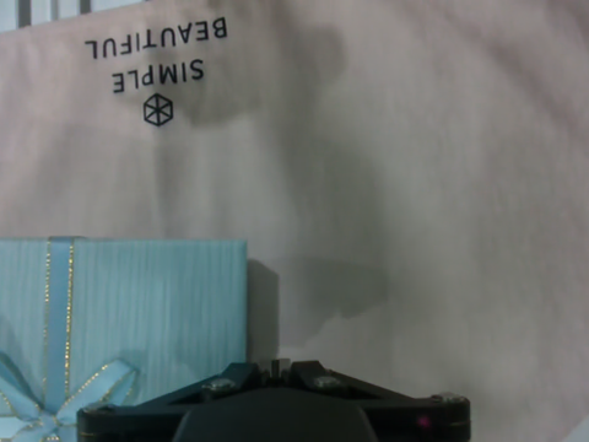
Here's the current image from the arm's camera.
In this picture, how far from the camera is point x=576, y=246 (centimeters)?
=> roughly 27.5 centimeters
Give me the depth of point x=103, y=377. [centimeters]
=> roughly 23.2 centimeters
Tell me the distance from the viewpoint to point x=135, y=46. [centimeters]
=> roughly 31.4 centimeters
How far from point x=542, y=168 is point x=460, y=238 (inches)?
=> roughly 2.1 inches
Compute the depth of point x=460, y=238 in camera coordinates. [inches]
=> roughly 11.1 inches
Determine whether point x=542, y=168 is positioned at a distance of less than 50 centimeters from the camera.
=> yes
